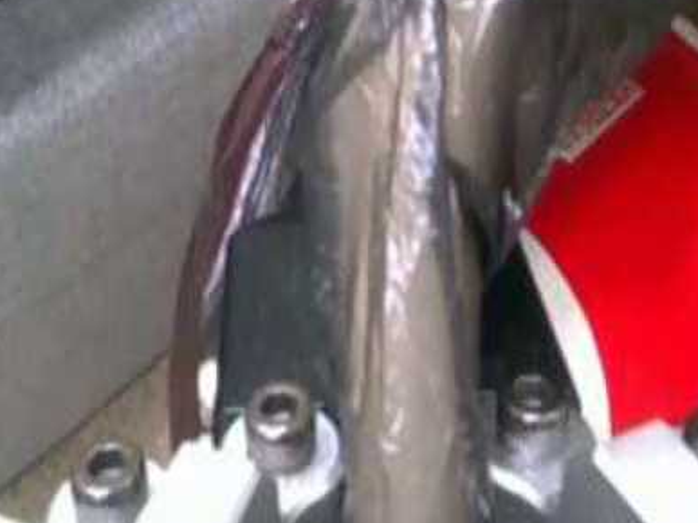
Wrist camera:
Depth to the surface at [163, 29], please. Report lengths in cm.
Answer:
Approx. 32.8 centimeters
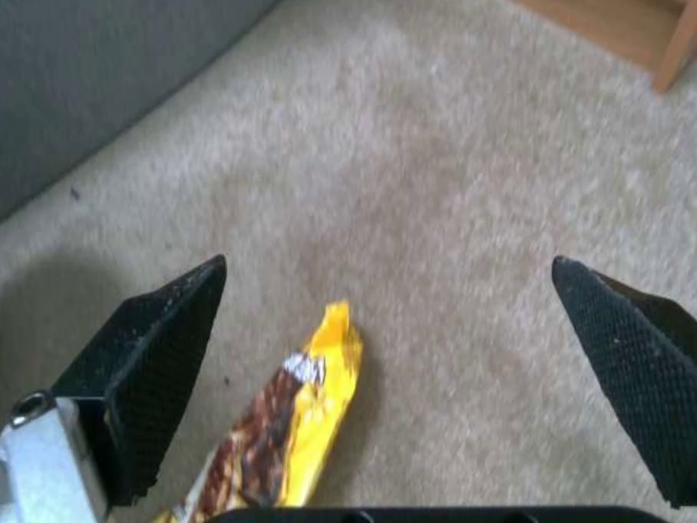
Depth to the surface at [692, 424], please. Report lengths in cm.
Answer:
Approx. 7.0 centimeters
